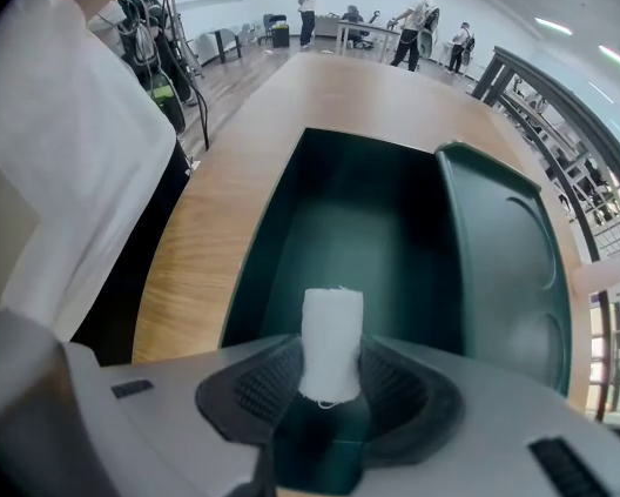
(1) The surface at column 298, row 313 to the surface at column 207, row 303, how far? Measure in mm.
Solution: 73 millimetres
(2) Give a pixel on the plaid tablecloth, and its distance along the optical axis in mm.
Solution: I'd need a view that shows the plaid tablecloth, and this one doesn't.
(3) Which object lies further away from the lens, the small white cylindrical roll or the surface at column 455, row 155?
Solution: The surface at column 455, row 155
(4) in the picture how much farther away the surface at column 221, row 167 is than the open dark green rectangular box located at column 349, row 226
Measure in mm.
Solution: 29 millimetres
